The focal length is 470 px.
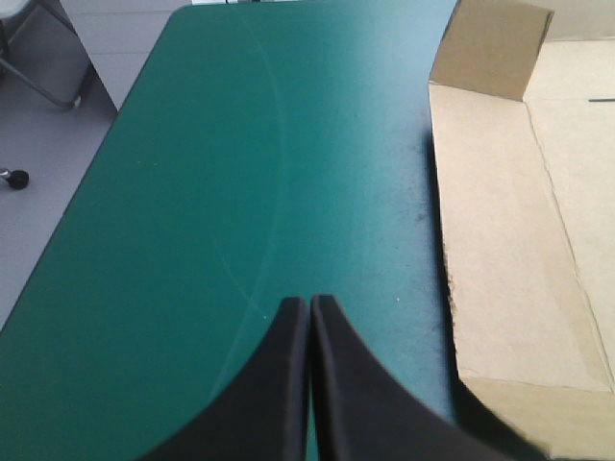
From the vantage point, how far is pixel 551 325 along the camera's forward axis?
0.303 metres

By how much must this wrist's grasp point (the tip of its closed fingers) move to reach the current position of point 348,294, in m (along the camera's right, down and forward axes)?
(0.030, 0.031, 0.219)

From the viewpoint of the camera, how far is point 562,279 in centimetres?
32.2

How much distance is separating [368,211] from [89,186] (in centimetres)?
24.4

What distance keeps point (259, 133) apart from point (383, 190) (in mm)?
131

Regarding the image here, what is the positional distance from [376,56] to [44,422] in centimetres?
42.7

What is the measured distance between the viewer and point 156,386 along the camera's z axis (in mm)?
308

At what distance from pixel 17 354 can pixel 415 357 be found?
0.881ft

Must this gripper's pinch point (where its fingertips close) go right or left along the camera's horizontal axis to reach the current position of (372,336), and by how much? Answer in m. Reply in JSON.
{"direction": "right", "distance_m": 0.044}

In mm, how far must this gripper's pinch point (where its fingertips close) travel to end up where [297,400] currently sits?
46

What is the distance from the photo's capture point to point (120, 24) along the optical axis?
1369 mm

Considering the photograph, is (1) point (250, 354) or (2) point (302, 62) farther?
(2) point (302, 62)

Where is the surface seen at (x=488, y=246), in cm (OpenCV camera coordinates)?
(13.0, 2.8, 33.7)

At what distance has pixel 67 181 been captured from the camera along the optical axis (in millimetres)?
1527

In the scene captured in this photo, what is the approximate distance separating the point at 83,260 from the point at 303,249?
172mm

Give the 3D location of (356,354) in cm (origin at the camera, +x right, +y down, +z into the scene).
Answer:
(1.0, 2.7, 8.8)

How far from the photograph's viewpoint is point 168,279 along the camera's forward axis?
356mm

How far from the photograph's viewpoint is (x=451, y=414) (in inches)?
11.24

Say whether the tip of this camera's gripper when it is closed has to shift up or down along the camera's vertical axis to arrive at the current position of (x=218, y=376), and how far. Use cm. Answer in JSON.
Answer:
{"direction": "down", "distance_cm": 7.8}

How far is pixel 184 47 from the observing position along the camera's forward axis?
1.782 feet

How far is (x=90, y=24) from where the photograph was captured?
4.480ft

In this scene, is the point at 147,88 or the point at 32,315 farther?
the point at 147,88

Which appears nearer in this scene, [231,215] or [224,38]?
[231,215]

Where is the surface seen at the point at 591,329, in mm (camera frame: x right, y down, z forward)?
(180, 77, 301)

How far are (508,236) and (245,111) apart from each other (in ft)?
0.866
